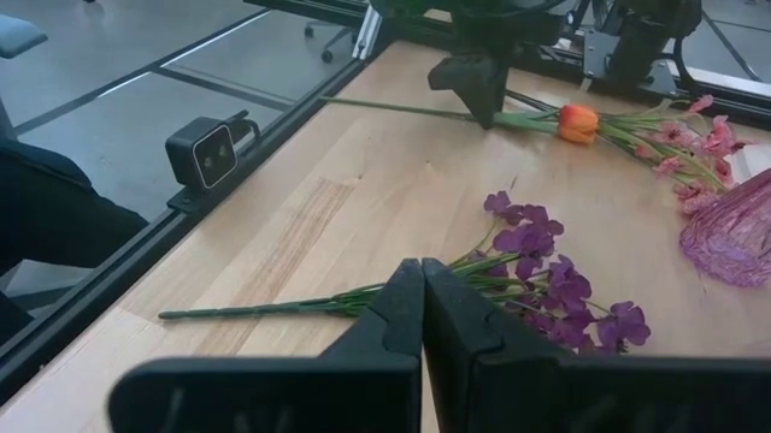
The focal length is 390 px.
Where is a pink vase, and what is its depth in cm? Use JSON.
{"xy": [727, 233], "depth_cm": 31.8}
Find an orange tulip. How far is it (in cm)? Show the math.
Location: (580, 119)
Endpoints: (559, 121), (597, 126)
Span in pixels = sqrt((597 - 559)**2 + (126 - 121)**2) = 38 px
True span ~ 4.1 cm
Distance from the camera = focal length * true span / span in pixels = 390 * 4.1 / 38 = 42.1 cm
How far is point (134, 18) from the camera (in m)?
2.50
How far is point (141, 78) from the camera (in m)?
1.96
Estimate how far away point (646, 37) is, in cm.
51.5
